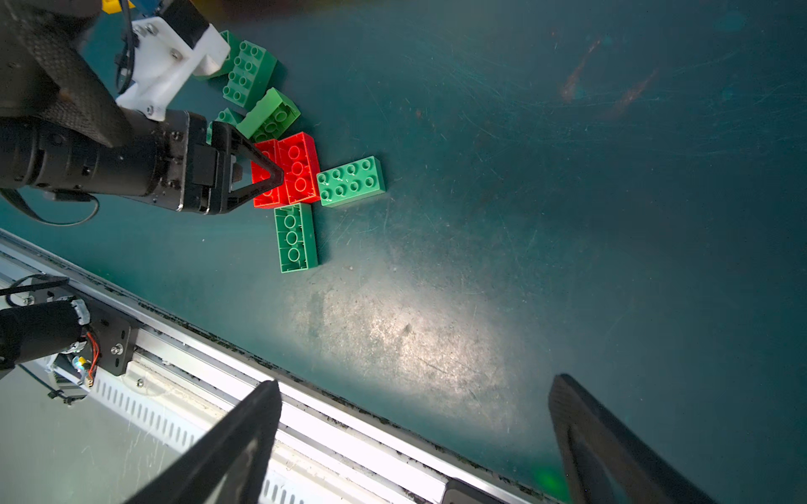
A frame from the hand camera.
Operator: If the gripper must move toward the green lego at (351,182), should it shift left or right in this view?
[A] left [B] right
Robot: A
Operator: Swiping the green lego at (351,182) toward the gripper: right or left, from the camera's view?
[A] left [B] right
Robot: B
